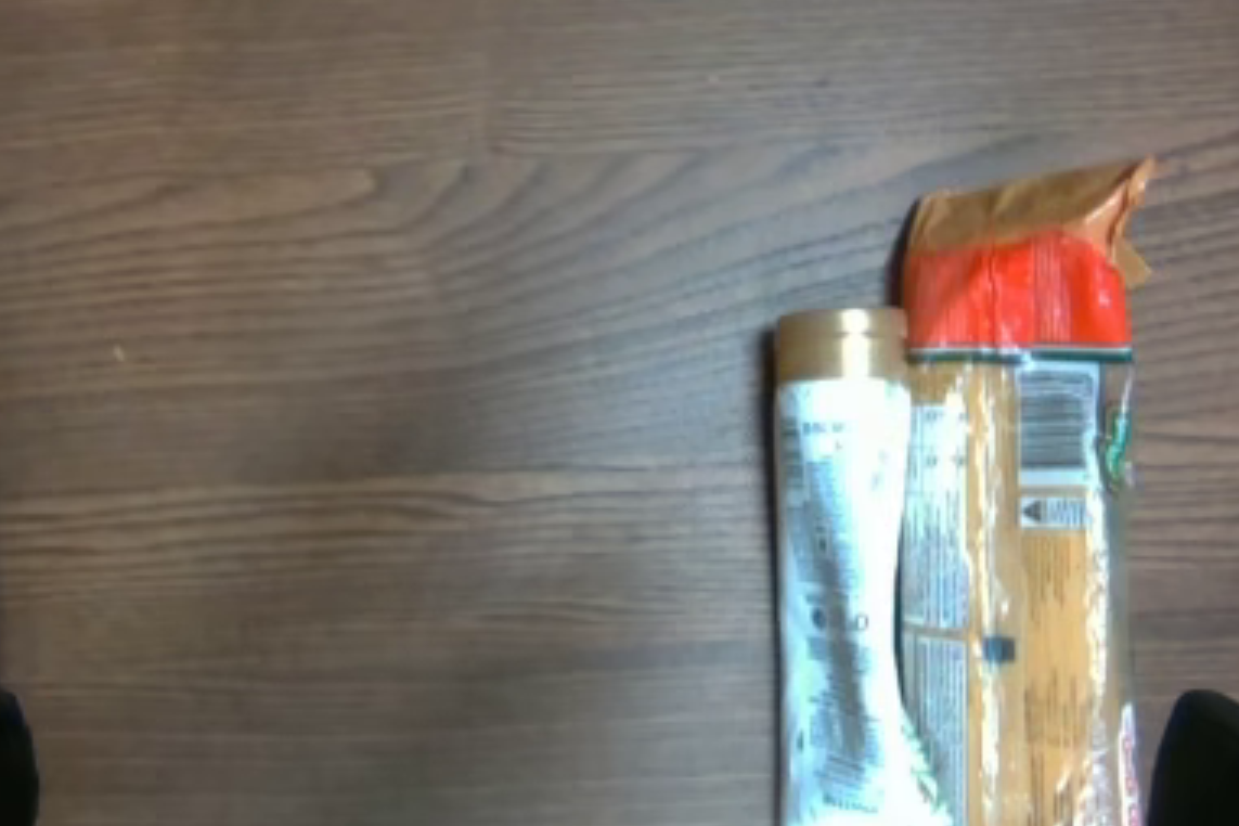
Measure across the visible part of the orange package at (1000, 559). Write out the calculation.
Physical size: about 7.1 cm
Edge pixels: (905, 559), (1120, 561)
Size in the image = sqrt((1120 - 905)^2 + (561 - 559)^2) = 215 px
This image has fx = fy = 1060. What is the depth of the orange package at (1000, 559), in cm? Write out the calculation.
Distance from the camera = focal length * physical size / size in the image = 1060 * 7.1 / 215 = 35.0 cm
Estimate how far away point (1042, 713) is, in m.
0.356
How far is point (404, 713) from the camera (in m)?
0.406
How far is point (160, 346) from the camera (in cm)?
41.9
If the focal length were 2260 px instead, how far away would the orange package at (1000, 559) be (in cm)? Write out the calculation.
Distance from the camera = focal length * physical size / size in the image = 2260 * 7.1 / 215 = 74.6 cm
